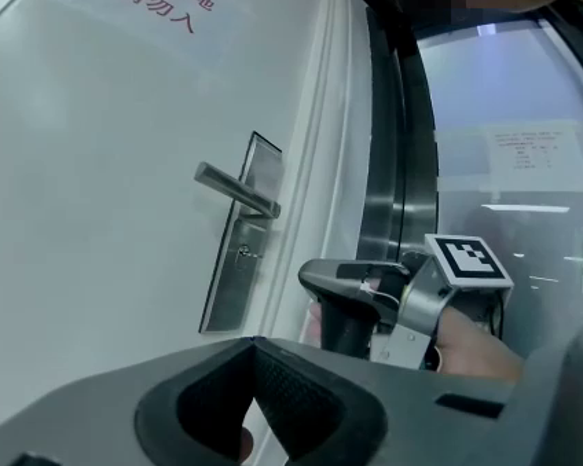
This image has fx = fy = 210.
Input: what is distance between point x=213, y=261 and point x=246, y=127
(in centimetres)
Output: 22.4cm
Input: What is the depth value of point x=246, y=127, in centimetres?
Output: 31.6cm
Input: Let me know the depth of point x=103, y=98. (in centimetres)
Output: 15.6cm
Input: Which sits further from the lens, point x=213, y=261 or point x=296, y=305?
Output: Point x=296, y=305
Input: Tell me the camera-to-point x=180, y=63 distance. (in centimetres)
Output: 22.3cm
